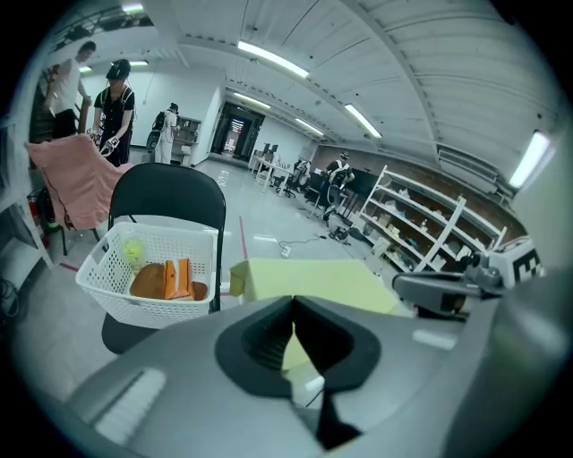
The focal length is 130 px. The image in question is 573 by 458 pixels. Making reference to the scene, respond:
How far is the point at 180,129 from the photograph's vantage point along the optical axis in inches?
91.25

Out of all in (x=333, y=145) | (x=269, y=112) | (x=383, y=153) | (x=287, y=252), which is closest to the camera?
(x=287, y=252)

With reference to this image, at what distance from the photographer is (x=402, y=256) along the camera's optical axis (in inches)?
104.72

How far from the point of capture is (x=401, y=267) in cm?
234.1

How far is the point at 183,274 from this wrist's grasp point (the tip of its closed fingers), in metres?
0.425

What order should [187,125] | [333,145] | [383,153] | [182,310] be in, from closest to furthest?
[182,310], [187,125], [383,153], [333,145]

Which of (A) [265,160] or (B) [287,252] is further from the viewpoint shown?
(A) [265,160]

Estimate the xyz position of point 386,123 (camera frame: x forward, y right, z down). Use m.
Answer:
(2.302, 2.243, -2.487)

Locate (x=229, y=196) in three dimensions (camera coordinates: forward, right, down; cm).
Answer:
(235.1, -115.0, -60.6)

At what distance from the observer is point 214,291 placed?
0.256 meters

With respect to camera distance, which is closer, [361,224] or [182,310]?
[182,310]

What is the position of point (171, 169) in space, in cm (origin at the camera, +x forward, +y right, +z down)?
(35.3, -41.5, -20.6)

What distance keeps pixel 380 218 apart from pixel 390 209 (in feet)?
1.042

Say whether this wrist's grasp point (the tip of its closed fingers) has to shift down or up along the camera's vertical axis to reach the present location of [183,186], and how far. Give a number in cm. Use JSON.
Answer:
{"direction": "up", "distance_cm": 20.1}

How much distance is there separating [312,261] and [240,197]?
7.110 feet

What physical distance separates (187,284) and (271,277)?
1.161ft

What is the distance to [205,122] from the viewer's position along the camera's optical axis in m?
2.684

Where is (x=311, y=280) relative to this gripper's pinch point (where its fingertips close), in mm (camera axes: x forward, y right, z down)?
(577, 97, 222)

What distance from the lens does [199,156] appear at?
3.257 meters

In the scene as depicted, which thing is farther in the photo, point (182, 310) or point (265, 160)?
point (265, 160)

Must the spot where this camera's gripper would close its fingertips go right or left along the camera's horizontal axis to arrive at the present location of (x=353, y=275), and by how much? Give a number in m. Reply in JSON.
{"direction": "right", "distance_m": 0.434}

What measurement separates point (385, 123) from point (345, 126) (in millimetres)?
1641

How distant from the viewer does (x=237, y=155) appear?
4832 millimetres

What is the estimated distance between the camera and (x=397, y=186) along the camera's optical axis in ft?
9.864

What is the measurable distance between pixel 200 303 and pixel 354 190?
4488mm

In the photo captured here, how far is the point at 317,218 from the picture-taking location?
10.578 feet

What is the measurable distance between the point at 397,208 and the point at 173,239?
413.0 cm
